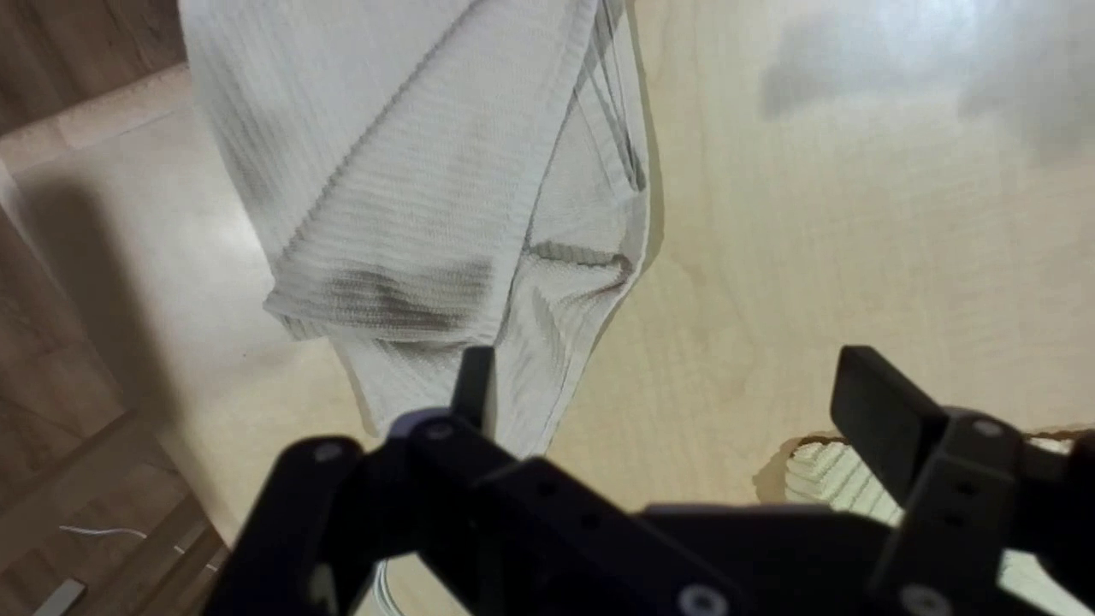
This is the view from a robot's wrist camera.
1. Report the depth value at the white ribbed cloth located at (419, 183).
~33.0 cm
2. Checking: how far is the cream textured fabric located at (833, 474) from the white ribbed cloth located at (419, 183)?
~29.4 cm
